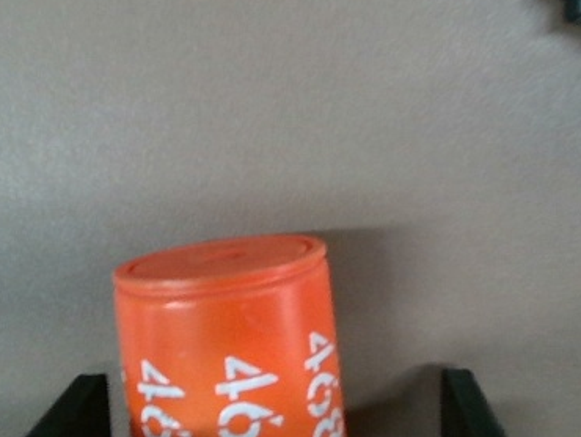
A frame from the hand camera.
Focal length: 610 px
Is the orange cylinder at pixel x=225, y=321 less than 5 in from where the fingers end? yes
